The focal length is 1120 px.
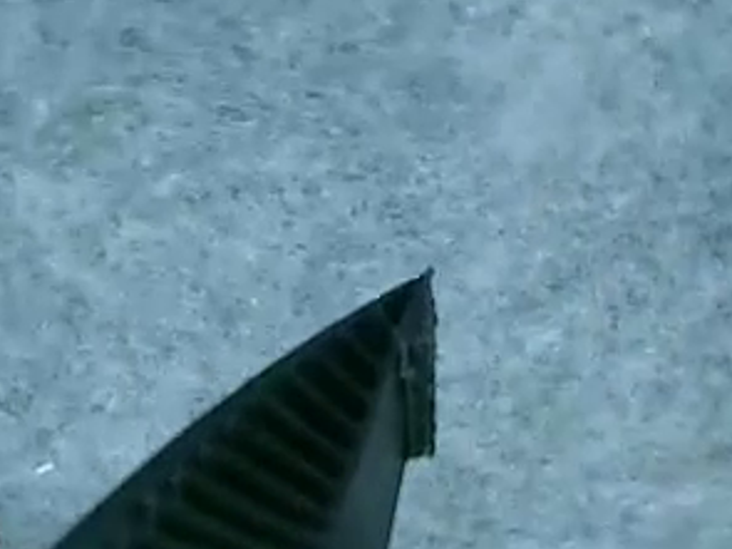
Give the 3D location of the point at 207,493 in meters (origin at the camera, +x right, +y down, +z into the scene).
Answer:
(-0.013, 0.018, 0.099)

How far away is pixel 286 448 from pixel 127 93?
0.08 m

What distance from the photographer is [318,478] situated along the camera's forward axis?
0.10 meters

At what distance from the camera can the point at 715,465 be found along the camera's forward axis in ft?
0.61

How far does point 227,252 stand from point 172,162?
0.02m

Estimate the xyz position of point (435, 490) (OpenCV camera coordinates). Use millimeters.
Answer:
(12, 36, 195)

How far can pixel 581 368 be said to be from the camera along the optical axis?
180mm

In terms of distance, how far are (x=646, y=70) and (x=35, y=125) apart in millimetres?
90

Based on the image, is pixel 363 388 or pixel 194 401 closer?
pixel 363 388

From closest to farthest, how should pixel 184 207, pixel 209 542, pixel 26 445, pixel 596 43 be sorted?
1. pixel 209 542
2. pixel 596 43
3. pixel 184 207
4. pixel 26 445

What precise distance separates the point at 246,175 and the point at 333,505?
8.0 cm

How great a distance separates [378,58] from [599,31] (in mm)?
32

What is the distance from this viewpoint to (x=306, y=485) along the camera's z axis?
0.10 m

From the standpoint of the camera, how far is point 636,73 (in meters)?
0.15

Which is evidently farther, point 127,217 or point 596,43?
point 127,217

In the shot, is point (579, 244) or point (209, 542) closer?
point (209, 542)

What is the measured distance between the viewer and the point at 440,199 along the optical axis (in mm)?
168

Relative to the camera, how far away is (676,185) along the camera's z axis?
0.532ft

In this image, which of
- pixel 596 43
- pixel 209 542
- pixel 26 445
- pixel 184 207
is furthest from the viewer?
pixel 26 445

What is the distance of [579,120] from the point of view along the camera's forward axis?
0.16 metres

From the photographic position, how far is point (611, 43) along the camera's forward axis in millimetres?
153

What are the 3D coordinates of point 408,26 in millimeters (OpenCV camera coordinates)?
(6, -35, 155)
